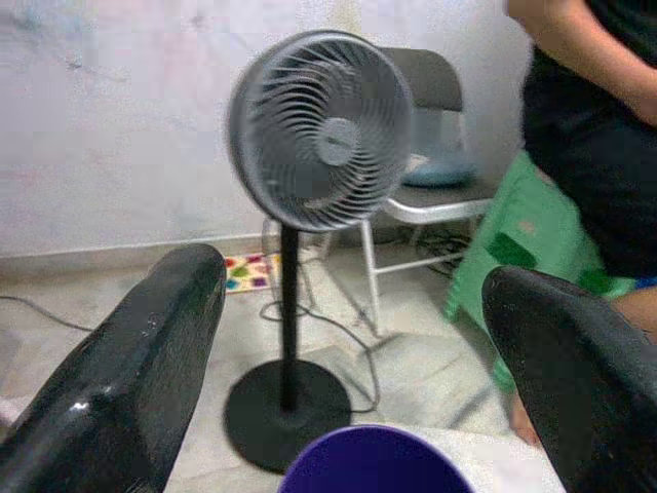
What's the z-distance of the spot at pixel [223, 368] from the camera, in mm? Number only.
1000
Measure how far the spot at pixel [484, 255] and the spot at pixel [223, 368] are from each other. Answer in mm. Number only.
718
Checking: how far is the spot at pixel [285, 185] from my camera right now, in mm? Number only.
546
What distance is the spot at pixel [26, 180] from the camera at, in mm? Number only.
1070
i need the depth for the spot at pixel [157, 371]
Answer in mm. Number only.
62
